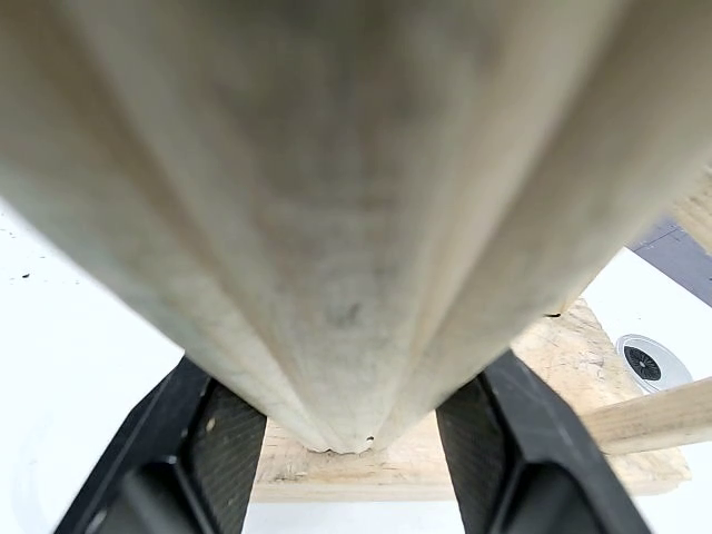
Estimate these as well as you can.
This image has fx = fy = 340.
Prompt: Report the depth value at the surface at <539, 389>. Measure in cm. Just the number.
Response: 6.2

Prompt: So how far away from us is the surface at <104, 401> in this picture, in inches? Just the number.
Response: 6.7

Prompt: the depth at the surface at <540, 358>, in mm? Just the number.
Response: 193

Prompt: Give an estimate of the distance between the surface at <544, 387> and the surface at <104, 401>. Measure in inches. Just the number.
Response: 7.8

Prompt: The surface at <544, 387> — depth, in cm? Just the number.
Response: 6.3

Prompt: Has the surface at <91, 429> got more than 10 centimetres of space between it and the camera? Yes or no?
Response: yes

